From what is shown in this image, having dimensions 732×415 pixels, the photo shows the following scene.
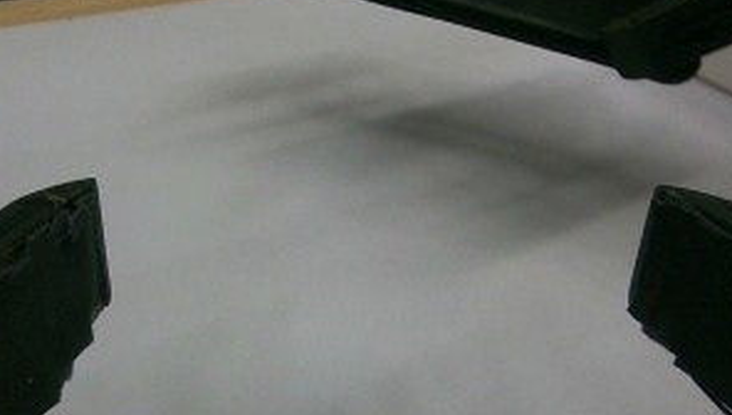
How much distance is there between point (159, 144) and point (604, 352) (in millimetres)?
223

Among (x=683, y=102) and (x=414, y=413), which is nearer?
(x=414, y=413)

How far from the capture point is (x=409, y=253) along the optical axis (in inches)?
9.41

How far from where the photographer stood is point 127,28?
0.353 meters

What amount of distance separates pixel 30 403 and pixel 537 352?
0.183m

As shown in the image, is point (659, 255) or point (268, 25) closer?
point (659, 255)

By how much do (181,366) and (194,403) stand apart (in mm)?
15

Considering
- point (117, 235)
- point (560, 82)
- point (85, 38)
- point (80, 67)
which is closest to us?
point (117, 235)

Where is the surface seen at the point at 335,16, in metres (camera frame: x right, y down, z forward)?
(-0.024, -0.149, 0.410)

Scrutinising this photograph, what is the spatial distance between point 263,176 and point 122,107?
0.098 metres

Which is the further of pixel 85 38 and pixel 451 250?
pixel 85 38

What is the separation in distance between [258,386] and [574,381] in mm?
115

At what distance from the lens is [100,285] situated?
0.278 ft

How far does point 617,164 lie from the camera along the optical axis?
0.312 metres

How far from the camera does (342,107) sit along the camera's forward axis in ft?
1.039

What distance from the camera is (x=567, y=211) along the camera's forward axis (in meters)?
0.276

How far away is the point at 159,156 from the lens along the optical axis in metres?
0.262

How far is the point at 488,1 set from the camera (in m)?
0.210

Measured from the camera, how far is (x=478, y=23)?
21.0 centimetres

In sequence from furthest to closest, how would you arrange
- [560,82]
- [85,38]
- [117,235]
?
[560,82]
[85,38]
[117,235]

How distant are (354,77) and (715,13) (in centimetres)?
20.3

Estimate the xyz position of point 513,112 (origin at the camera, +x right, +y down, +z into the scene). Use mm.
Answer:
(90, -59, 337)

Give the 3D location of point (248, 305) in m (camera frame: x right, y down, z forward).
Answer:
(-0.046, 0.038, 0.207)
